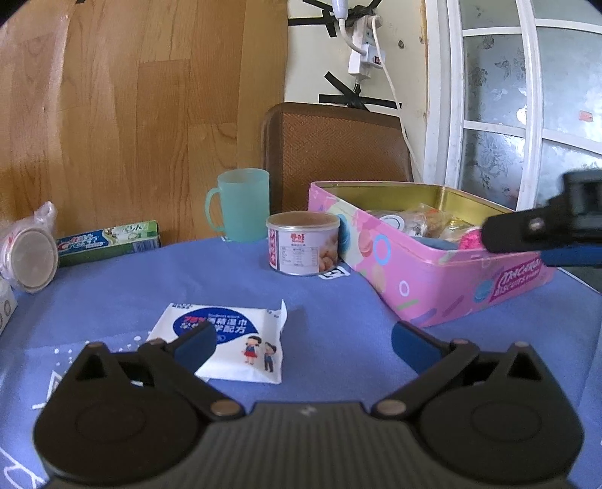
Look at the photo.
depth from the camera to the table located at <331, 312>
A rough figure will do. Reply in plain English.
The table located at <331, 312> has a depth from the camera of 24 cm.
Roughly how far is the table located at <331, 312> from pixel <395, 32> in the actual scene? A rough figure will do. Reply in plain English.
In the real scene, the table located at <331, 312> and pixel <395, 32> are separated by 68 cm, point to point.
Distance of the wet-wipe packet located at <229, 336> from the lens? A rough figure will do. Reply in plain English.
The range from the camera to the wet-wipe packet located at <229, 336> is 18 cm.
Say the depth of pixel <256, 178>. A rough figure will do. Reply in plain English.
Along the camera's viewing axis, pixel <256, 178> is 42 cm out.
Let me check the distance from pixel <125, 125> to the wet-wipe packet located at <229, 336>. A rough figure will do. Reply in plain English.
A straight line from pixel <125, 125> to the wet-wipe packet located at <229, 336> would be 39 cm long.
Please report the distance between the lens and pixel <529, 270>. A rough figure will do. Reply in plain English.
From the viewpoint of this photo, pixel <529, 270> is 24 cm away.
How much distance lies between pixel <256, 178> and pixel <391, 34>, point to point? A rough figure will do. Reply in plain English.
Going straight from pixel <256, 178> to pixel <391, 34> covers 51 cm.
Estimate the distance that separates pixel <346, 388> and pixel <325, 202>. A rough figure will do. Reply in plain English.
Pixel <325, 202> lies at a distance from pixel <346, 388> of about 26 cm.
